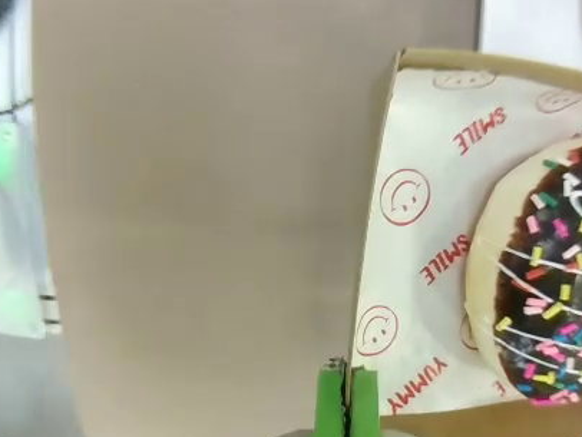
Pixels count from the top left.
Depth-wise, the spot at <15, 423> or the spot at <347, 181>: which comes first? The spot at <347, 181>.
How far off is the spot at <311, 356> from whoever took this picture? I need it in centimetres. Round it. 34 centimeters.
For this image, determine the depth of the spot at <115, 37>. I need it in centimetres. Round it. 29 centimeters.
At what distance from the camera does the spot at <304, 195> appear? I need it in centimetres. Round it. 31 centimeters.
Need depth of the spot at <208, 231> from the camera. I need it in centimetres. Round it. 32 centimeters.
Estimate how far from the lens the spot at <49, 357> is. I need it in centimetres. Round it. 144 centimeters.
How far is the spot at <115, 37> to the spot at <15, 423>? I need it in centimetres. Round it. 176 centimeters.
